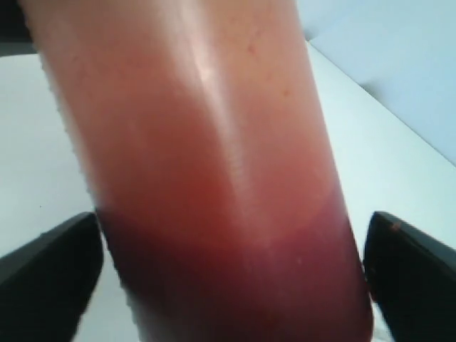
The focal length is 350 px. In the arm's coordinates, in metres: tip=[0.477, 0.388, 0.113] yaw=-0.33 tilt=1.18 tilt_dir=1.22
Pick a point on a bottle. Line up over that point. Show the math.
Bottle: at (194, 120)
Where the gripper would land: (232, 255)
Gap right in the image ≈ -0.013 m
Gap up in the image ≈ -0.009 m (measured in the arm's xy plane; from this camera angle, the point appears above the landing spot)
Image right, in the arm's axes = (cos(yaw), sin(yaw)) = (cos(-0.33), sin(-0.33)) = (0.946, -0.324)
Image up, in the arm's axes = (-sin(yaw), cos(yaw)) = (0.324, 0.946)
Move = gap right × image right + gap up × image up = -0.013 × (0.946, -0.324) + (-0.009) × (0.324, 0.946) = (-0.015, -0.004) m
Target = tip + move = (0.477, 0.388) + (-0.015, -0.004) = (0.462, 0.384) m
Length of the move = √((-0.015)² + (-0.004)²) = 0.016 m
Lined up before the move (within 0.02 m)? 0.016 < 0.02, so yes
